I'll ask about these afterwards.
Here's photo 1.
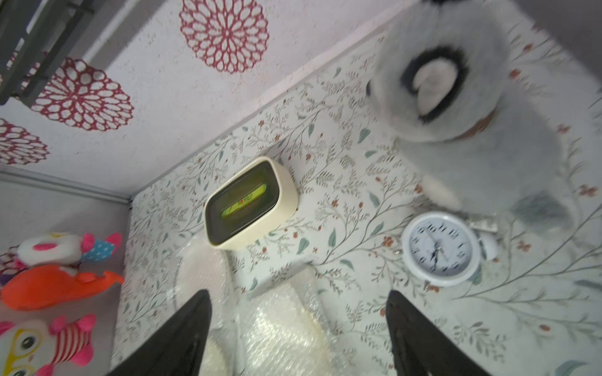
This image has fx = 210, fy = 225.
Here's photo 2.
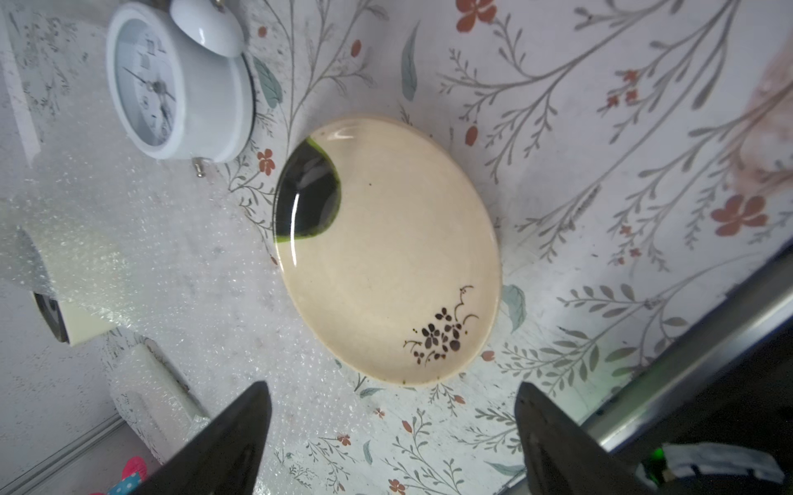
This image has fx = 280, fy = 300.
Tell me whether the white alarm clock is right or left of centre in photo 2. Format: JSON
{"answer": "left"}

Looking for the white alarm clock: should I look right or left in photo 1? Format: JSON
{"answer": "right"}

